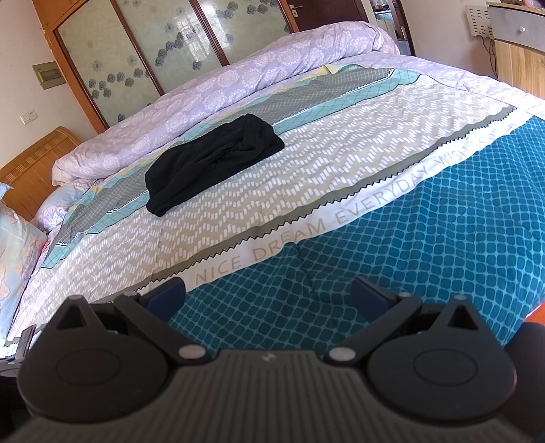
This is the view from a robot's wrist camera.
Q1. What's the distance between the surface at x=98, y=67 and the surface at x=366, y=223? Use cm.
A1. That's roughly 253.2 cm.

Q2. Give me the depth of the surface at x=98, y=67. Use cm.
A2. About 162.2 cm.

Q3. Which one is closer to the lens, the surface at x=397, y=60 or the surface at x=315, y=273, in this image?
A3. The surface at x=315, y=273 is nearer.

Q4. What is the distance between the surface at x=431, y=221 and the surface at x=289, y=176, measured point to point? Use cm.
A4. Straight line: 21.9 cm.

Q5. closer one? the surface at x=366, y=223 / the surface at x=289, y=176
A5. It's the surface at x=366, y=223.

